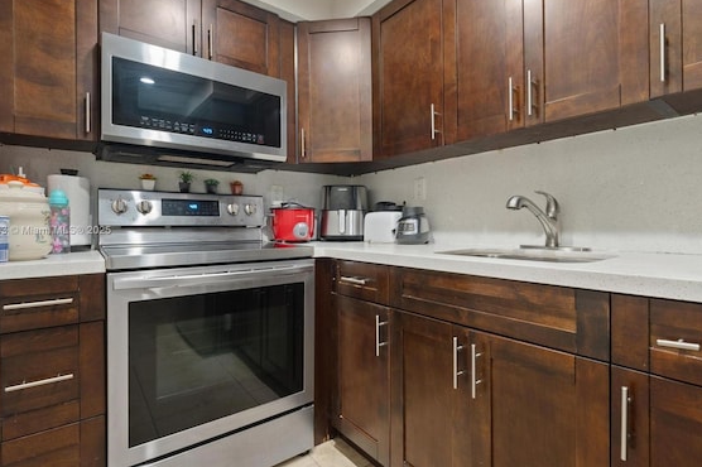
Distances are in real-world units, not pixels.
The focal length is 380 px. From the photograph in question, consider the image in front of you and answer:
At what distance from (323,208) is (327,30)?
98cm

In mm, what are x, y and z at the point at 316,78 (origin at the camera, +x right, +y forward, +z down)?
(-187, 2021, -835)

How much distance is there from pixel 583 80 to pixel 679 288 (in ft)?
2.45

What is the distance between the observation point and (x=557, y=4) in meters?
1.23

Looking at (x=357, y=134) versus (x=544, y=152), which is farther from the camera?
(x=357, y=134)

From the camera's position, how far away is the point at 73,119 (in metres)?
1.46

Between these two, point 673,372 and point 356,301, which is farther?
point 356,301

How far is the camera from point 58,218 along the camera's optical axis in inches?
57.1

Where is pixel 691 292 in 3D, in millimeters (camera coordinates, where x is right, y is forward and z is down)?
(655, 719, 113)

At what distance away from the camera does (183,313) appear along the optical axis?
1.36 m

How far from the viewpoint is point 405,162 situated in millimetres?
2058

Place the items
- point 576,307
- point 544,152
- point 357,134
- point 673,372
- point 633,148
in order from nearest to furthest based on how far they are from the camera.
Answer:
point 673,372
point 576,307
point 633,148
point 544,152
point 357,134

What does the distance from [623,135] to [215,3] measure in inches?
72.0

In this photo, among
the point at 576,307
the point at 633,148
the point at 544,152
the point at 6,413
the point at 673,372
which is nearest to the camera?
the point at 673,372

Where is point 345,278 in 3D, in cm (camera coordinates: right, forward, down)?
(-2, 163, 19)

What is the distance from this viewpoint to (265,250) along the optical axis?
1.54m

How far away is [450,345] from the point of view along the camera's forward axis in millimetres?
1194

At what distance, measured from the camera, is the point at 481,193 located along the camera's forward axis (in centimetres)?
182

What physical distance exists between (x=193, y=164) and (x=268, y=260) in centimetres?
74

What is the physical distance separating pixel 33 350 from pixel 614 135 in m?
2.05

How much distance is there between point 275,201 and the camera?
2.24 metres

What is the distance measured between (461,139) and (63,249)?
1640 millimetres
